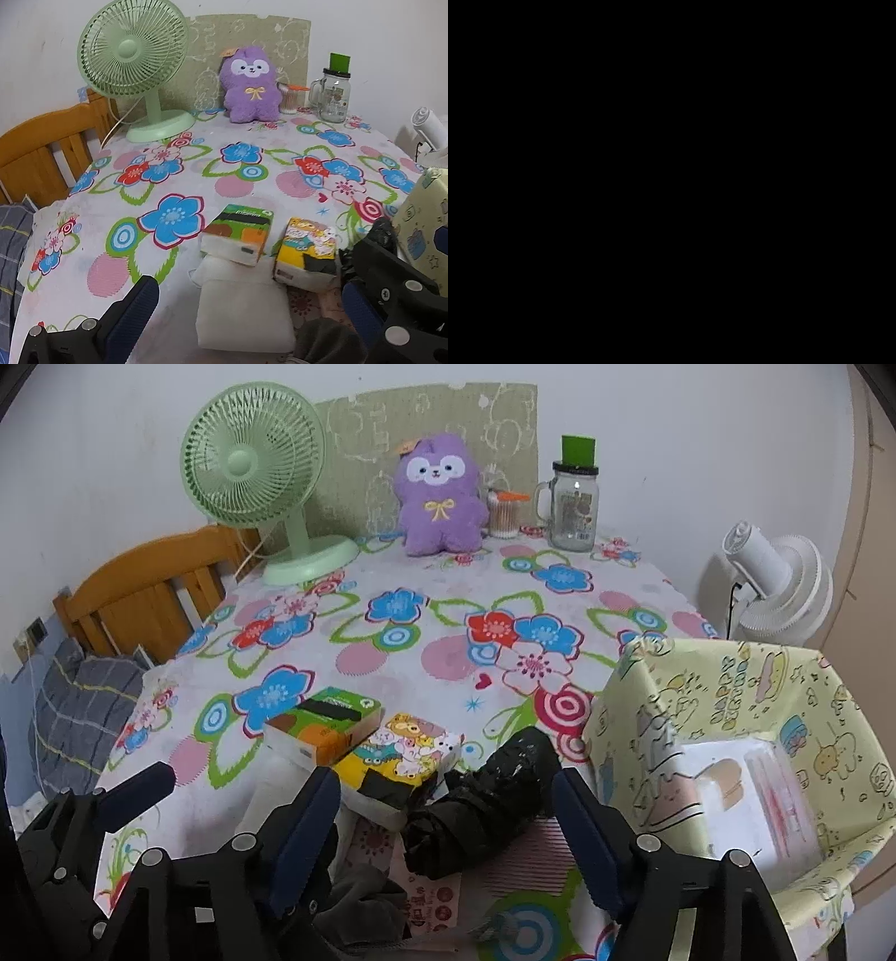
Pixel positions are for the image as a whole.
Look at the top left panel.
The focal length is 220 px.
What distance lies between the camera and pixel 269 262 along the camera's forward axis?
18.1 centimetres

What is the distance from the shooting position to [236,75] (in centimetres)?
48.8

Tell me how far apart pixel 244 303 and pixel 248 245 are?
0.046 metres

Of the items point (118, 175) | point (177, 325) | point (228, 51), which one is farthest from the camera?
point (228, 51)

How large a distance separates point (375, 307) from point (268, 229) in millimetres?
137

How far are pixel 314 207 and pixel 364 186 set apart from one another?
0.352 ft

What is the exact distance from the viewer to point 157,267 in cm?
20.8

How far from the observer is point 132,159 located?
1.347ft

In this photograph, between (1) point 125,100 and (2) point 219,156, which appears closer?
(2) point 219,156

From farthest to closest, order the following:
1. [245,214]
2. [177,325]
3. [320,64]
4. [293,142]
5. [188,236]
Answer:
[320,64] > [293,142] > [188,236] > [245,214] > [177,325]

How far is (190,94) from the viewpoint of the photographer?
1.965 feet

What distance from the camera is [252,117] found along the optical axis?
19.93 inches

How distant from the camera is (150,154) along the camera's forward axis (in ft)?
1.370

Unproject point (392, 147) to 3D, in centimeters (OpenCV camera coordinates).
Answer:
(39.3, -10.1, 41.4)

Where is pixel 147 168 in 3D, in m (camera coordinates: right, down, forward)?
(-0.134, -0.026, 0.374)

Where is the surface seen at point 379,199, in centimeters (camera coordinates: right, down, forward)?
(22.5, 1.8, 26.5)

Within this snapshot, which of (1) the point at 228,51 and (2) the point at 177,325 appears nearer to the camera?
(2) the point at 177,325

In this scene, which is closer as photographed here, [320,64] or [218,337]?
[218,337]

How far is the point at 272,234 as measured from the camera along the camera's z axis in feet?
0.761

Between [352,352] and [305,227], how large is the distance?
4.97 inches

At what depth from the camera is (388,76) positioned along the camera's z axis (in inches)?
21.87

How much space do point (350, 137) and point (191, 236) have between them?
417 mm

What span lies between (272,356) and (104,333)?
13.2 centimetres
